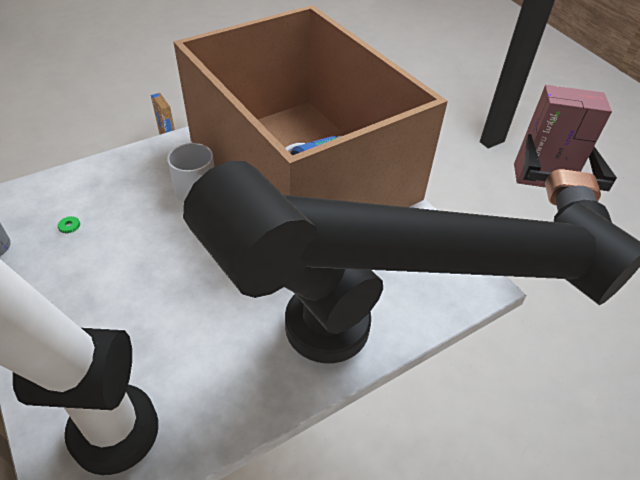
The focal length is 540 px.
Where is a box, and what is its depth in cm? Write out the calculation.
Position in the image: (564, 129)
Opposite edges: (529, 125), (591, 150)
Size in pixels = √((591 − 529)² + (150 − 125)²) = 67 px
Physical size ≈ 11.0 cm
Distance = focal length × physical size / size in pixels = 540 × 11.0 / 67 = 88.7 cm
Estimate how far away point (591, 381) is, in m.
1.698
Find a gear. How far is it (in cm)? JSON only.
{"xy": [70, 228], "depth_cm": 94.4}
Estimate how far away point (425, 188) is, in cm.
101.0
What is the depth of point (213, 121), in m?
0.960
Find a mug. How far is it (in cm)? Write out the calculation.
Position in the image: (188, 161)
Opposite edges: (172, 182), (204, 145)
Size in pixels = √((204 − 172)² + (182 − 145)²) = 49 px
Physical size ≈ 9.3 cm
Distance = focal length × physical size / size in pixels = 540 × 9.3 / 49 = 102.5 cm
